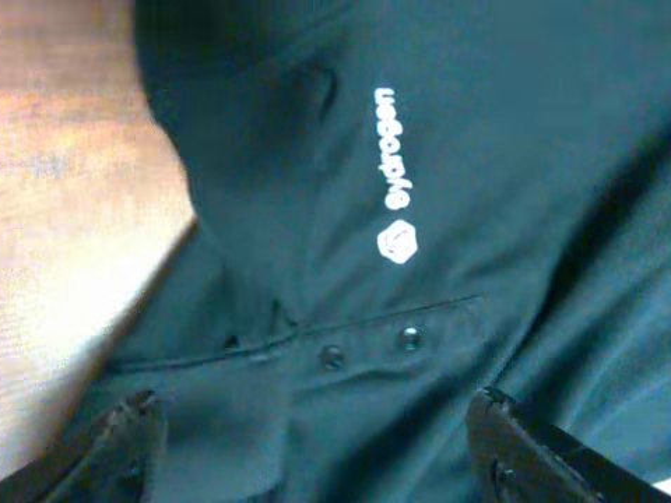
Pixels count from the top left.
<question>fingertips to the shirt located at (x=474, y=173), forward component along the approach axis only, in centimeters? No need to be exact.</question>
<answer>17 centimeters.</answer>
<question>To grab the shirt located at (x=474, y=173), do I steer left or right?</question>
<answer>Right.</answer>
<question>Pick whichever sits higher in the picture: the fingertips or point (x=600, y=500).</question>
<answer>The fingertips.</answer>
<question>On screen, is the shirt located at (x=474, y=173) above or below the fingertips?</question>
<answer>Above.</answer>
